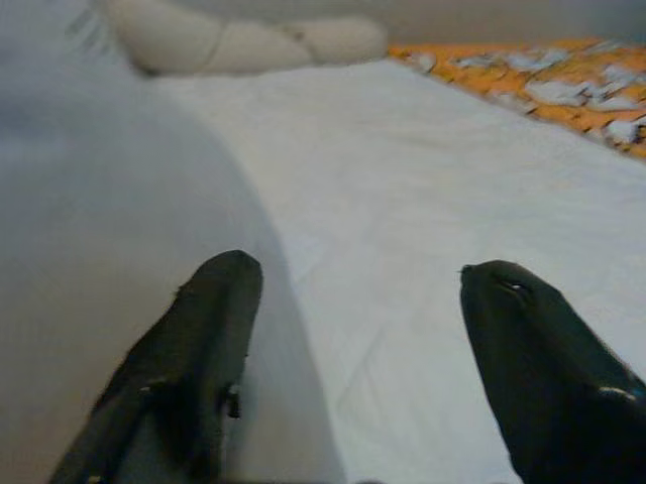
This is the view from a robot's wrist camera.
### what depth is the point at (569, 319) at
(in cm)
Somewhere near 7.2 cm.

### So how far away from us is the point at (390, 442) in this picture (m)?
It's 0.257 m away.

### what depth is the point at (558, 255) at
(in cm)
43.5 cm.

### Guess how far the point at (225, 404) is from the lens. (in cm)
The camera is 7.3 cm from the point at (225, 404).

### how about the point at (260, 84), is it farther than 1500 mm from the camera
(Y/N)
N

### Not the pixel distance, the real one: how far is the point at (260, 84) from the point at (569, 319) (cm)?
93.0 cm or so.

